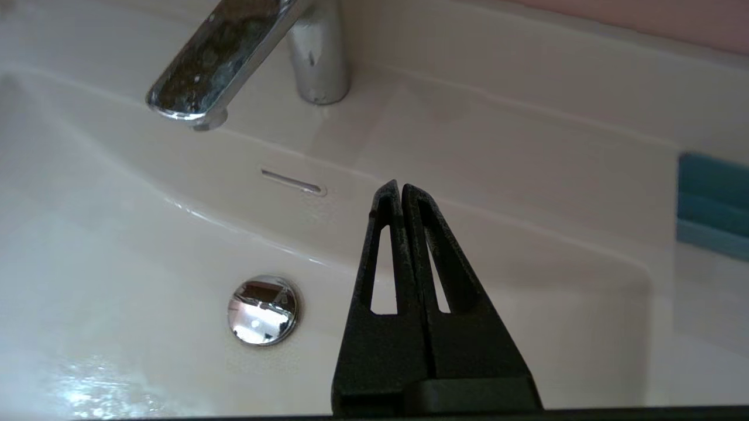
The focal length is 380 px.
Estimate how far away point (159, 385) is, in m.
0.335
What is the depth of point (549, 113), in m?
0.312
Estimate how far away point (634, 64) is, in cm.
25.6
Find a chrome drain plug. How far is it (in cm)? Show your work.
Location: (263, 310)
Edges: (227, 311), (299, 311)
Apparent span = 299 − 227 = 72 px
Physical span ≈ 6.8 cm
Distance from the camera = focal length × physical span ÷ apparent span = 380 × 6.8 ÷ 72 = 35.9 cm
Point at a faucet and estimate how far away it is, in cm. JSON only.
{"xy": [234, 53], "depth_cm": 21.1}
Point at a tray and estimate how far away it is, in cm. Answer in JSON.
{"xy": [714, 205], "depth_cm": 31.7}
